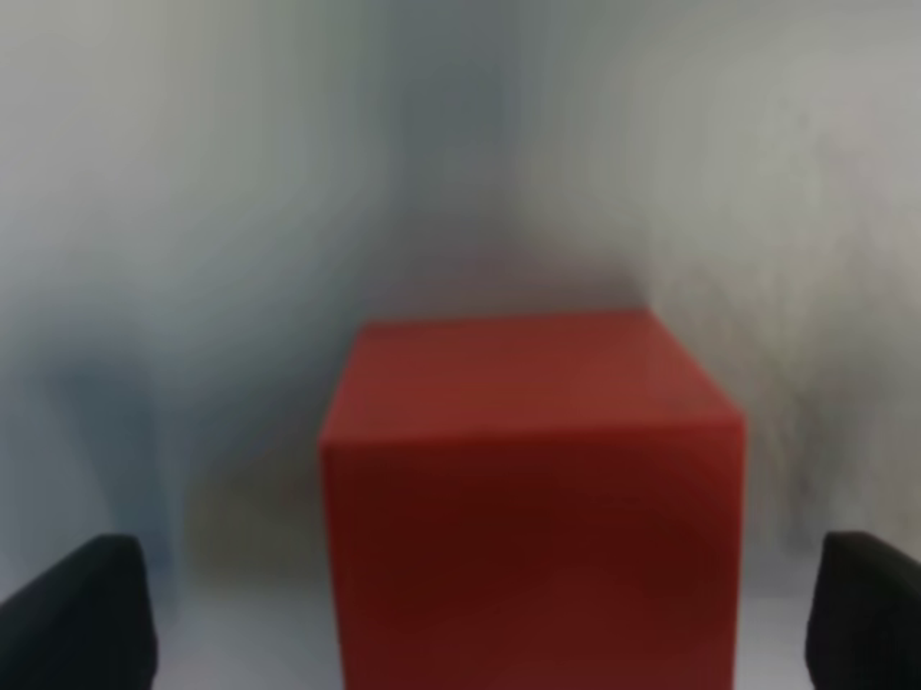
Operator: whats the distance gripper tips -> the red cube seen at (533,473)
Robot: 34 mm from the fingertips.
